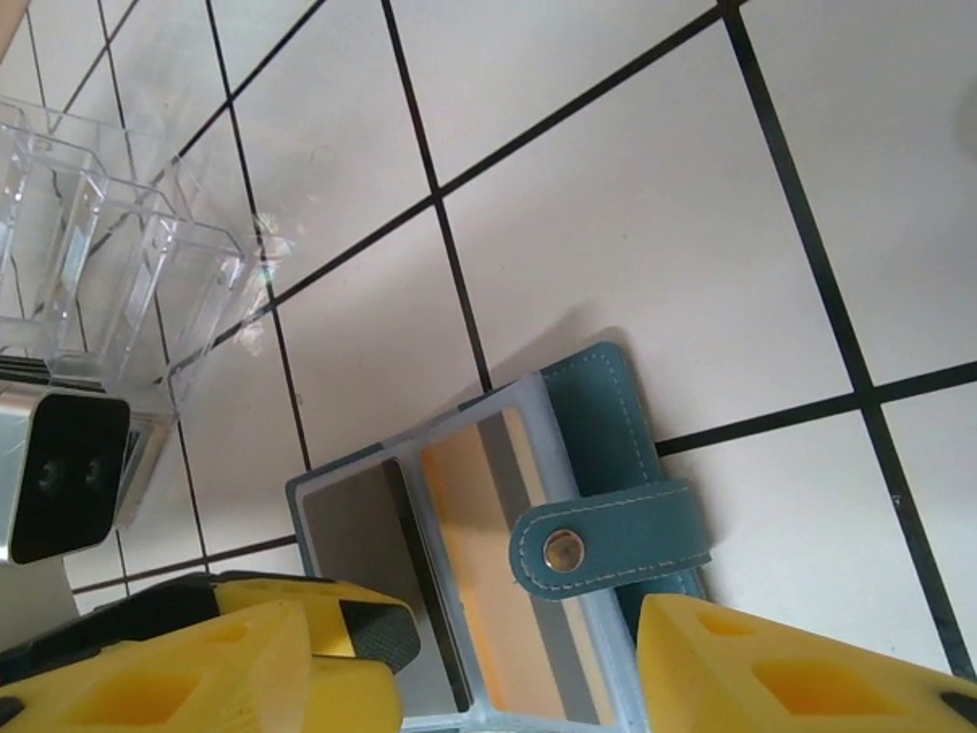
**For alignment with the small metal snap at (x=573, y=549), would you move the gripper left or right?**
right

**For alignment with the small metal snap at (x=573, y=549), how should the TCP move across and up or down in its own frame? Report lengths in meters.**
0.024 meters to the right, 0.025 meters down

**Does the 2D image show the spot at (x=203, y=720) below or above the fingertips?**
below

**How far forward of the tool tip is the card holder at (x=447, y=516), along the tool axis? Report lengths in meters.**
about 0.096 meters

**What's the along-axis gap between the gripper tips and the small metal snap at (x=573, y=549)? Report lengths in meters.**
about 0.048 meters

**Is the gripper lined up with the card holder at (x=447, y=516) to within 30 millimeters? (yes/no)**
no

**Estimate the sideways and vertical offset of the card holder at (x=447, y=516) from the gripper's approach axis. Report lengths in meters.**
0.006 meters to the left, 0.052 meters down

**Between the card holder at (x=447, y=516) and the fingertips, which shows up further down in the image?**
the fingertips

